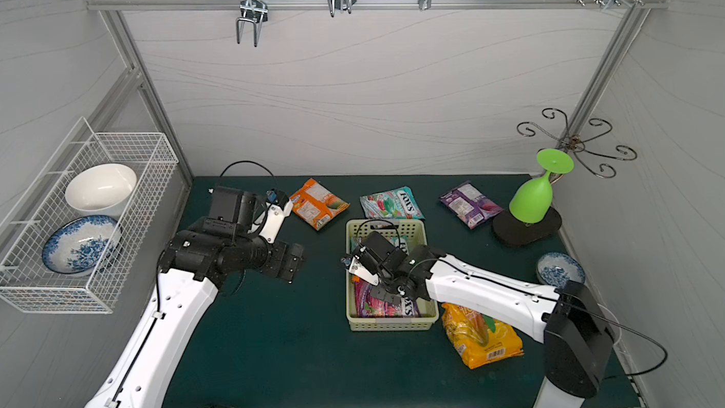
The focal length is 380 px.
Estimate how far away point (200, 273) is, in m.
0.469
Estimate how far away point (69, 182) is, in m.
0.695
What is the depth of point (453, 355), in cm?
87.9
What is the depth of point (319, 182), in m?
1.236
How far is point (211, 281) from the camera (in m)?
0.486
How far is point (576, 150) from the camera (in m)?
0.865
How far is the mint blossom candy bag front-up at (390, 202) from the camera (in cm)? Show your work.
Actual span ≈ 18.2 cm
Opposite edges: (360, 202), (419, 202)
Apparent span = 419 − 360 = 59 px
Distance = focal length × actual span / apparent span = 380 × 18.2 / 59 = 117.2 cm
